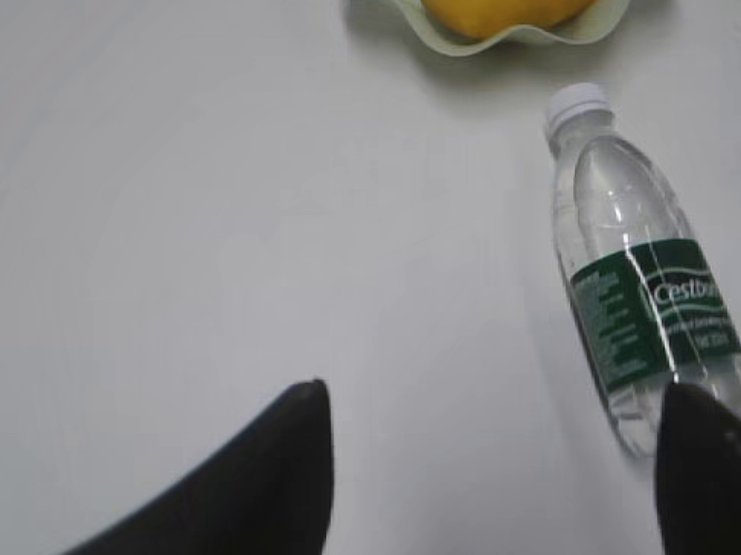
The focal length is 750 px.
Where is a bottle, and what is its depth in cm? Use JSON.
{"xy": [650, 308], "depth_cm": 30.7}
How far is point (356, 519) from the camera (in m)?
0.314
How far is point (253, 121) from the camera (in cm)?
40.0
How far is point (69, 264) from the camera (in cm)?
35.9
